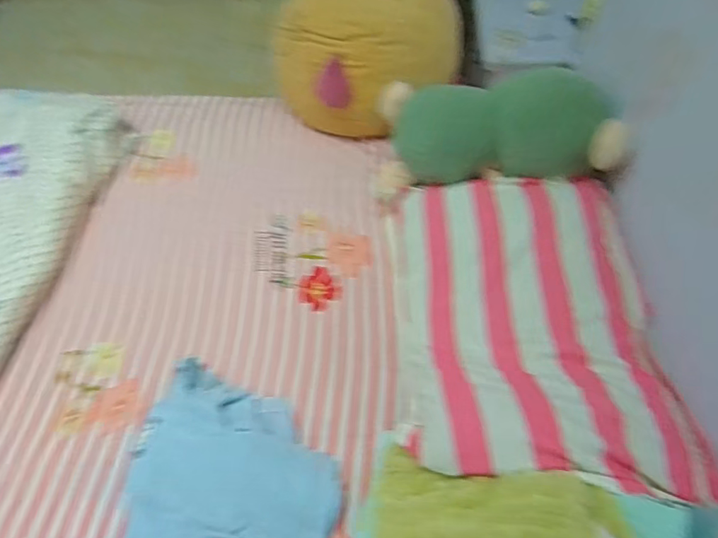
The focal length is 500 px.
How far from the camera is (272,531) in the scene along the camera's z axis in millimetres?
782

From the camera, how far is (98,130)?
1.23 m

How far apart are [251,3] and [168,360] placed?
7.241 ft

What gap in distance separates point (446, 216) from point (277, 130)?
567mm

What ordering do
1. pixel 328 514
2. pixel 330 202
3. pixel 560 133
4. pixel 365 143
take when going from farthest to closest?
1. pixel 365 143
2. pixel 330 202
3. pixel 560 133
4. pixel 328 514

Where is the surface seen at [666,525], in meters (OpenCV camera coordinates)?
(0.374, 0.313, 0.610)

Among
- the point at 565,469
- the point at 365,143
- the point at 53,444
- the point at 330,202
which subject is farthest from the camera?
the point at 365,143

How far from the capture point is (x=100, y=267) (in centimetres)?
109.2

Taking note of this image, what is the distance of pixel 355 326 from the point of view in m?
1.02

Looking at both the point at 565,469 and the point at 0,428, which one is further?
the point at 0,428

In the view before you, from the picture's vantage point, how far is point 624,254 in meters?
0.97

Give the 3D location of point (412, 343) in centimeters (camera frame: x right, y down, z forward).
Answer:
(10.3, 14.4, 97.1)

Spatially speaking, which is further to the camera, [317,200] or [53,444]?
[317,200]

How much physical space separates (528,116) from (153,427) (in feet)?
3.07

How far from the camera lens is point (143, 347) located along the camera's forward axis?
3.305 ft

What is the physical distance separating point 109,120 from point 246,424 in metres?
0.84

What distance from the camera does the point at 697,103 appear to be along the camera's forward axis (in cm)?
124.4

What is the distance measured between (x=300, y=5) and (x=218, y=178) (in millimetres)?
456

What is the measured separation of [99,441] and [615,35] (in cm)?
167.7

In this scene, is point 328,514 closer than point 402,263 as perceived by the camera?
Yes

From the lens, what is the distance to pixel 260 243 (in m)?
1.14

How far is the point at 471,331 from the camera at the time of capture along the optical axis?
3.017 feet

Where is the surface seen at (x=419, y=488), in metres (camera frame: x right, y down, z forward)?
(0.085, 0.305, 0.696)
